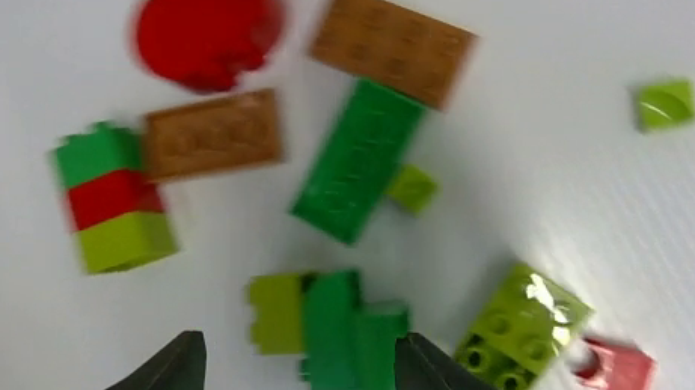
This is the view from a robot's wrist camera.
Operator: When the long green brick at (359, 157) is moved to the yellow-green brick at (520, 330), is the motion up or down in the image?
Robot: down
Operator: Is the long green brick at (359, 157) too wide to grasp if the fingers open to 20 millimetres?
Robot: yep
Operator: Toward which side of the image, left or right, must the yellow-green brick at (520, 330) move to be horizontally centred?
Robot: left
